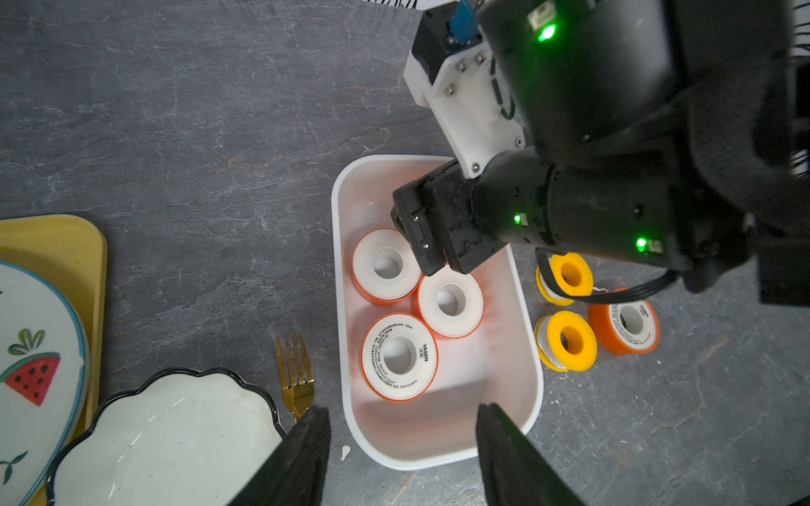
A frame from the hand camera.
Operator: If the labelled roll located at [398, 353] were picked up and set down at the white dish located at [178, 441], which way would it have moved across the image: left or right?
Robot: left
Operator: Does the labelled roll span less than 10 cm in width? Return a boolean.
Robot: true
Operator: On screen, is the labelled roll positioned down or up compared with the white dish located at [178, 441]?
Robot: up
Operator: What 3D move in camera directions (left/right, up/down, forward/back) takes the gold fork located at [296, 385] to the position of the white dish located at [178, 441]?
Robot: left 7.8 cm, down 2.6 cm, back 3.3 cm
